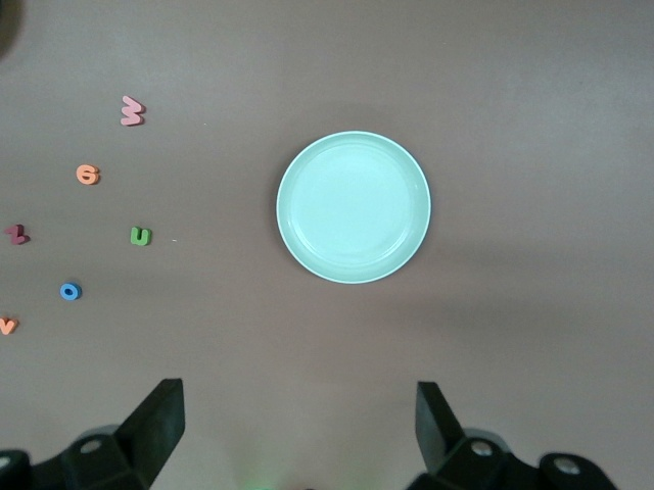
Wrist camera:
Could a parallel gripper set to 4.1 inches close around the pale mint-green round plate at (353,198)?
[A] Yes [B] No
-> B
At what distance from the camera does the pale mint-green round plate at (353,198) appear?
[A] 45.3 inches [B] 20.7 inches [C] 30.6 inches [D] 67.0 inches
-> B
